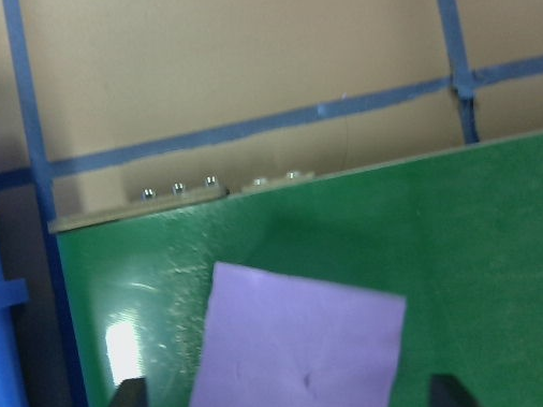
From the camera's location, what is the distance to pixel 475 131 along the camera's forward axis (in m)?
0.330

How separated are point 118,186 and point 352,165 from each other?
0.159m

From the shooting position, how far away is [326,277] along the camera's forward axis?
0.262m

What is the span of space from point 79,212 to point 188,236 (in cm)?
11.2

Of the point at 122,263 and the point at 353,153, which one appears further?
the point at 353,153

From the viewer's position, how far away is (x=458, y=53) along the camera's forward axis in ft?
1.098

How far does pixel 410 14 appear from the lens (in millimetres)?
338

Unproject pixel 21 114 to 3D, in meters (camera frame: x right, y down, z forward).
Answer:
(-0.175, -0.063, 0.342)

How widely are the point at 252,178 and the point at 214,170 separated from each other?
1.07 inches

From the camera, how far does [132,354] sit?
257 millimetres

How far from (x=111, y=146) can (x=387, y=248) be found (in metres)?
0.199

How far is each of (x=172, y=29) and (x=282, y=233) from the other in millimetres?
178

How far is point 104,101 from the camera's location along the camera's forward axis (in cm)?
34.4

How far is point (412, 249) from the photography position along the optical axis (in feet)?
0.859

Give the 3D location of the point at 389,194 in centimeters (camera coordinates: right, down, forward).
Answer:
(6.2, -0.4, 26.4)

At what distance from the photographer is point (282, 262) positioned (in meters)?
0.262

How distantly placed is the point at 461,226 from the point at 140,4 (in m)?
0.259

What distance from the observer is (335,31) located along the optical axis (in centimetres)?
33.9

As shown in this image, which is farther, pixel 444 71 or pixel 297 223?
pixel 444 71

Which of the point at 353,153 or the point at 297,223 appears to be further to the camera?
the point at 353,153

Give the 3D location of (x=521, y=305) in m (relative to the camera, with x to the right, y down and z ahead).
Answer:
(0.127, 0.052, 0.258)
